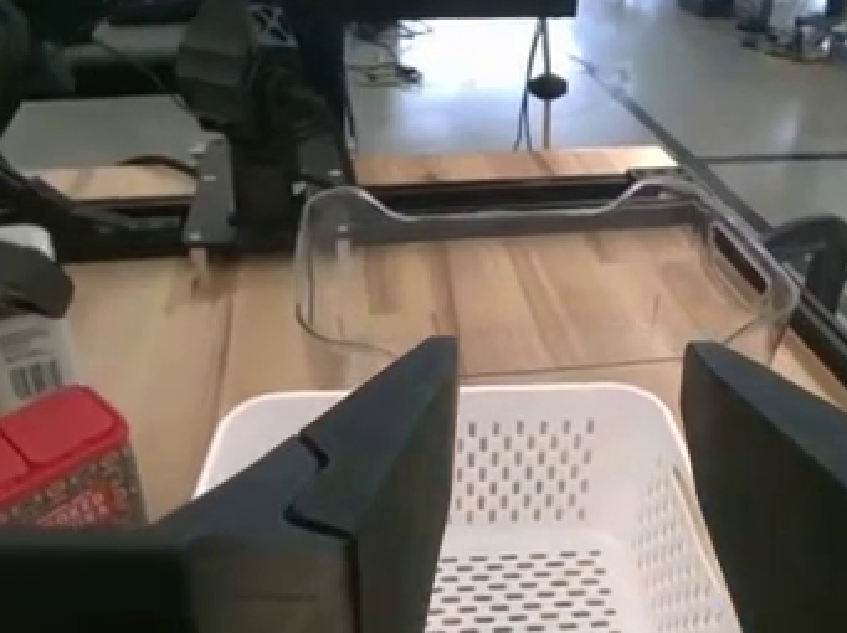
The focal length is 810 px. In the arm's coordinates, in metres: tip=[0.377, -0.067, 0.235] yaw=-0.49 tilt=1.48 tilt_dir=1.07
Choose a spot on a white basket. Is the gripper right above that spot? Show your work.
White basket: pixel (505, 500)
Where the gripper would land: below the image
Offset right in the image ≈ 0.000 m
Offset up in the image ≈ 0.205 m
Image right, in the arm's axes = (cos(yaw), sin(yaw)) = (cos(-0.49), sin(-0.49)) = (0.882, -0.471)
Image up, in the arm's axes = (-sin(yaw), cos(yaw)) = (0.471, 0.882)
Move = offset right × image right + offset up × image up = 0.000 × (0.882, -0.471) + 0.205 × (0.471, 0.882) = (0.097, 0.181) m
New position = tip + move = (0.377, -0.067) + (0.097, 0.181) = (0.474, 0.114) m
Length of the move = √(0.097² + 0.181²) = 0.205 m
Lined up (within 0.02 m)? 0.205 ≥ 0.02, so no
